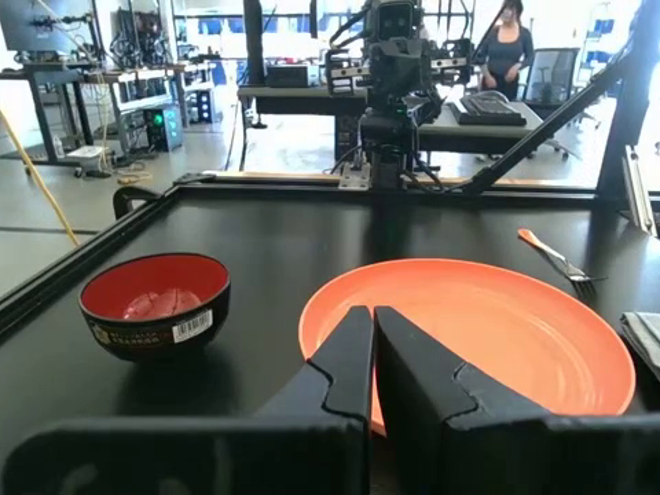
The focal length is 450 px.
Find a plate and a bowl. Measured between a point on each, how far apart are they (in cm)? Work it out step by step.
Plate: pixel (505, 321), depth ≈ 40.4 cm
Bowl: pixel (154, 301), depth ≈ 38.7 cm
Gap in the image plane ≈ 31.3 cm
Depth gap = 40.4 - 38.7 = 1.7 cm
Straight-line distance = √(gap in the image plane² + depth gap²) = √(31.3² + 1.7²) = 31.3 cm
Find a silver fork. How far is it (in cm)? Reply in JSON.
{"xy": [582, 281], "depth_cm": 49.3}
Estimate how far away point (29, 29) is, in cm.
359.9
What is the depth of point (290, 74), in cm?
117.4
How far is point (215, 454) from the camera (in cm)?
3.5
